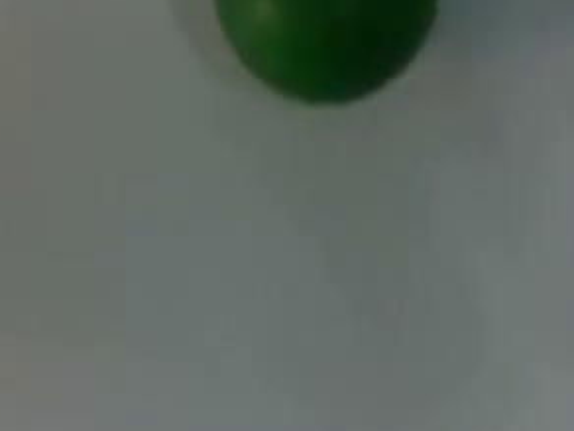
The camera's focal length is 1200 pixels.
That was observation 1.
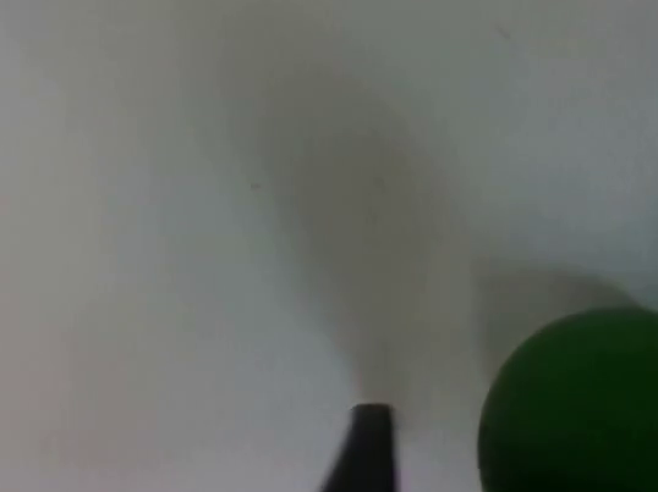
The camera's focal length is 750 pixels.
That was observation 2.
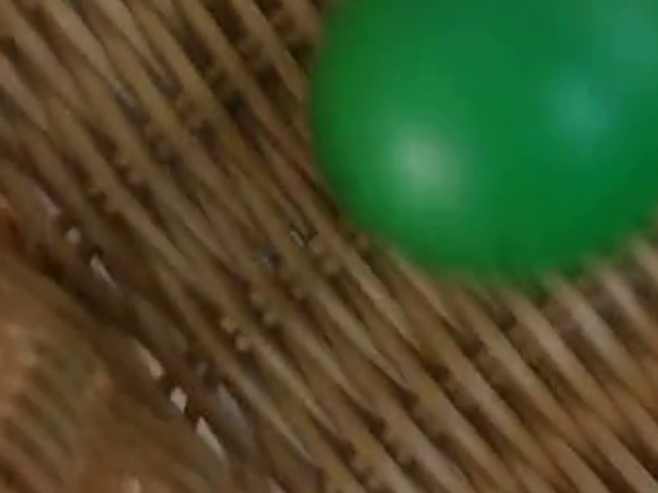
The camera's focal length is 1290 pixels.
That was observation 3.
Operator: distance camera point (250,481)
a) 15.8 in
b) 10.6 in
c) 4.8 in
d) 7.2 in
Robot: d
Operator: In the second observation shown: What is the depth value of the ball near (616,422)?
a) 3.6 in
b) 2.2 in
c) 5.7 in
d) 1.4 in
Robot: a
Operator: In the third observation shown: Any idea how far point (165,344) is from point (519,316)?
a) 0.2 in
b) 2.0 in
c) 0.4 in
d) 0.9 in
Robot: b
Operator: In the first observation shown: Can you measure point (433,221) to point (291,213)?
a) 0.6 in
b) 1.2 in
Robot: b
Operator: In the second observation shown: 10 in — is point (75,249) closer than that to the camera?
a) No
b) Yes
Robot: b
